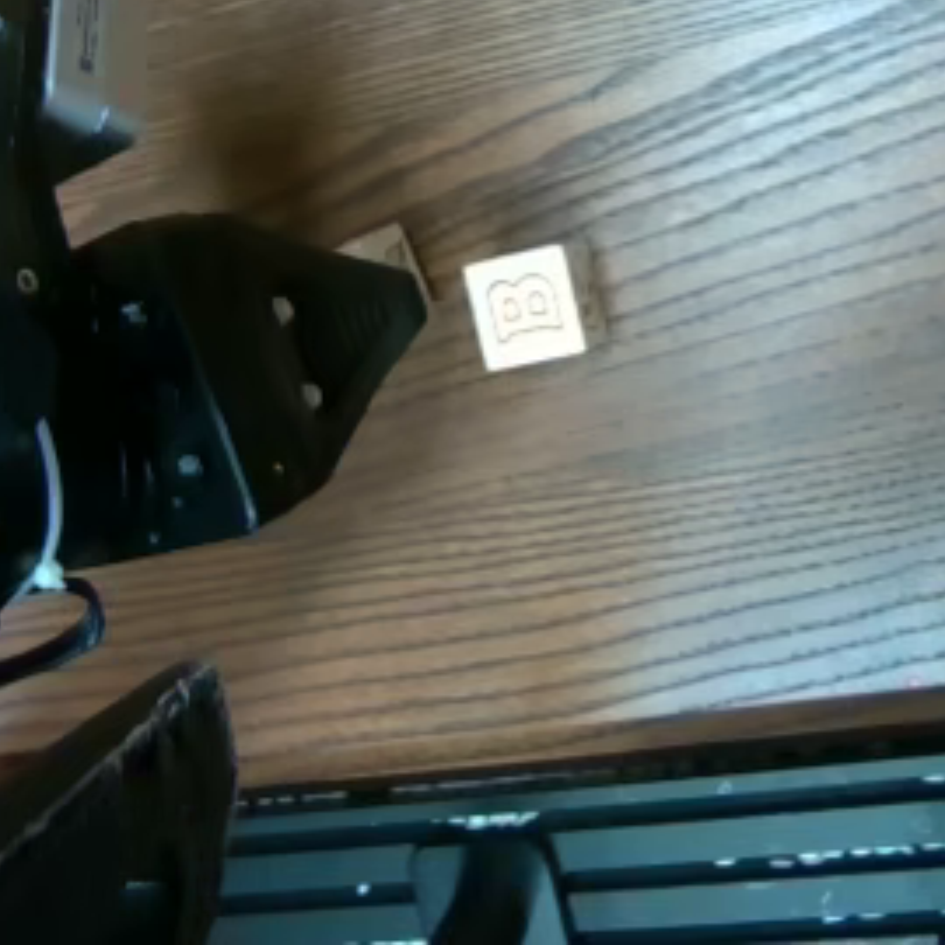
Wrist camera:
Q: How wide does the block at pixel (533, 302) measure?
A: 3.3 cm.
